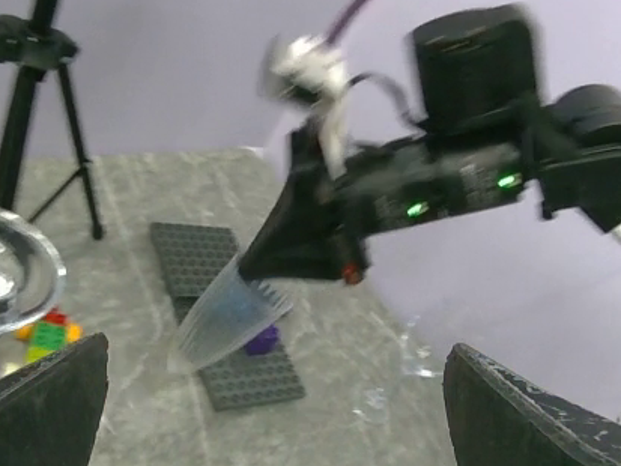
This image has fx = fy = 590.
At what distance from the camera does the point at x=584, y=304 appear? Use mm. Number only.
826
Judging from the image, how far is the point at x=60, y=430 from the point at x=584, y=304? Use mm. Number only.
835
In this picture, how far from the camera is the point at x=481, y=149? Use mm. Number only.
359
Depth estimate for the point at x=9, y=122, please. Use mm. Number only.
474
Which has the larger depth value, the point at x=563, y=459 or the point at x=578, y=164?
point at x=578, y=164
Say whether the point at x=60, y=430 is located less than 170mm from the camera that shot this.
yes
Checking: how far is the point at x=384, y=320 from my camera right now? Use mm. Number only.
954
